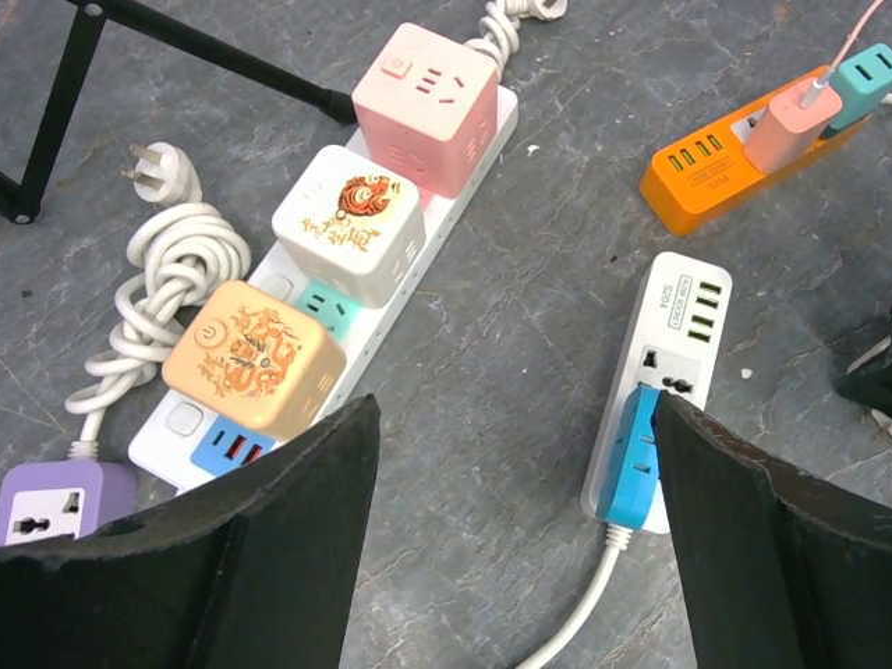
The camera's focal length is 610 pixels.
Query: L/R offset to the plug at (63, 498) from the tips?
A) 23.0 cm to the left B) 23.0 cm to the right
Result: A) 23.0 cm to the left
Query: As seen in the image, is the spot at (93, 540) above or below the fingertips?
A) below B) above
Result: A) below
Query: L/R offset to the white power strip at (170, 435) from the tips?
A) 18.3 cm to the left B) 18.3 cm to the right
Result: A) 18.3 cm to the left
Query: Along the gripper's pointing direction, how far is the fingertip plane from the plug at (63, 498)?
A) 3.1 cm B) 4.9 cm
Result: B) 4.9 cm
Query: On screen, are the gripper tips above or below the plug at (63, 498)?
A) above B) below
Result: A) above
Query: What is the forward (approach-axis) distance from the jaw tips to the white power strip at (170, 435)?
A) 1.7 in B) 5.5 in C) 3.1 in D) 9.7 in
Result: C) 3.1 in
